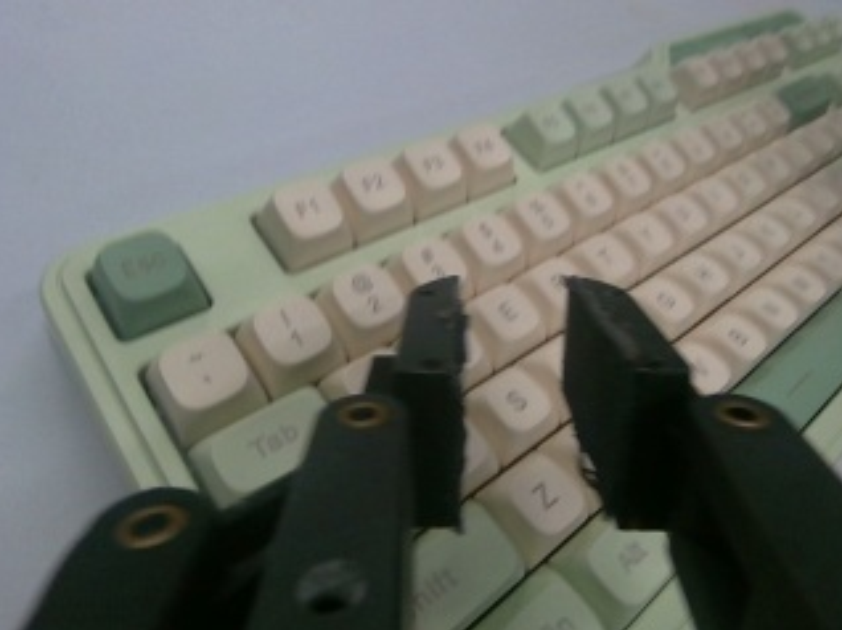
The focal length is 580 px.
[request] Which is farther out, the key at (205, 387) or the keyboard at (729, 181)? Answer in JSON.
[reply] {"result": "keyboard"}
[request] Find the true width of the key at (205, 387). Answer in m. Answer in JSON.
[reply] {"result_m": 0.018}
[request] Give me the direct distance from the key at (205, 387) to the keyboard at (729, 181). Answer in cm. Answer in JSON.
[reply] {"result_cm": 17.5}
